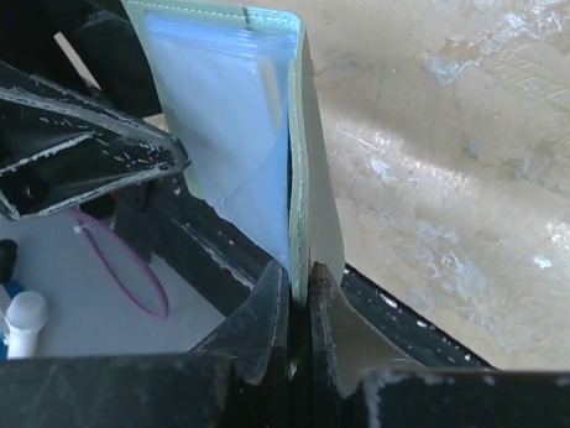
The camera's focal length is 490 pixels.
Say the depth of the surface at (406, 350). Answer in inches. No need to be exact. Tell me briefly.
About 12 inches from the camera.
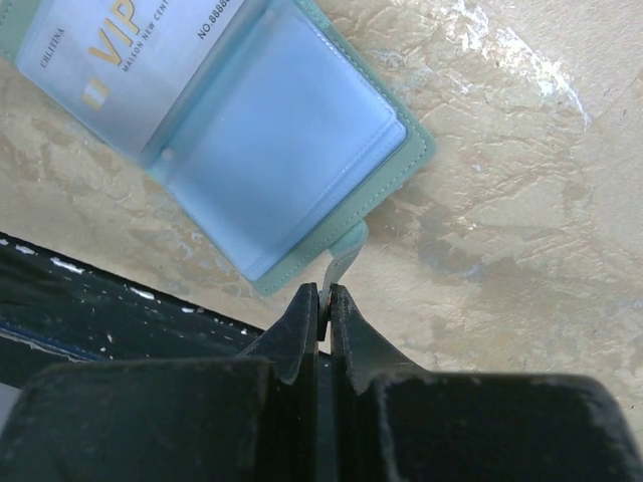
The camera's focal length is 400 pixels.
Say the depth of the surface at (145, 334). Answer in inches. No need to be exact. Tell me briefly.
About 9 inches from the camera.
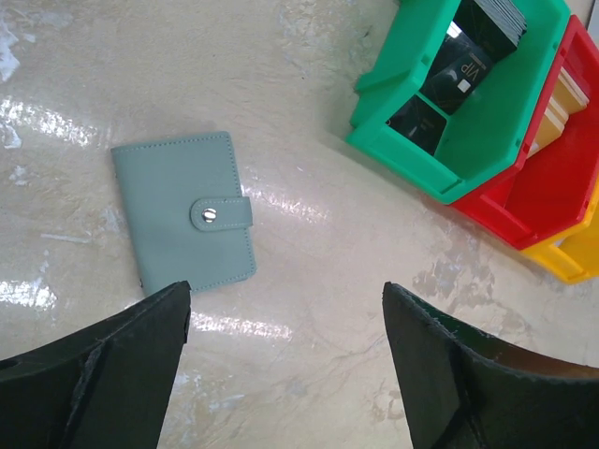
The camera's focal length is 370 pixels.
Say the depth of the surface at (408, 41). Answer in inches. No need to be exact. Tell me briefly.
About 10 inches from the camera.
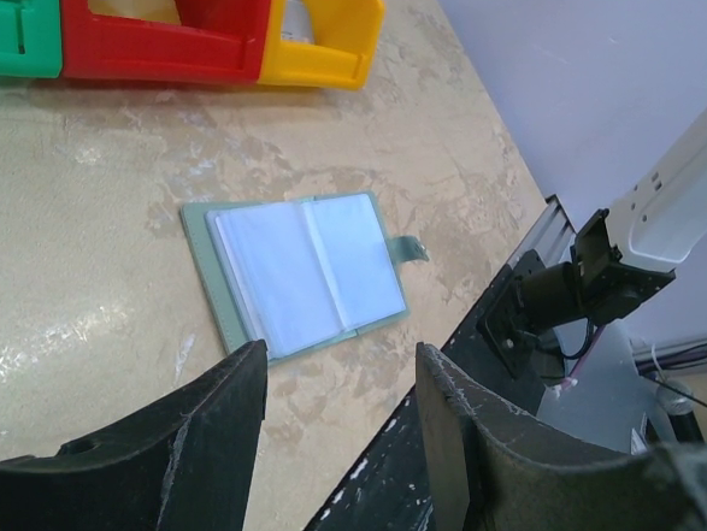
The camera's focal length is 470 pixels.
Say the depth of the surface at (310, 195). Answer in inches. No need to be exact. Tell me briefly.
About 14 inches from the camera.
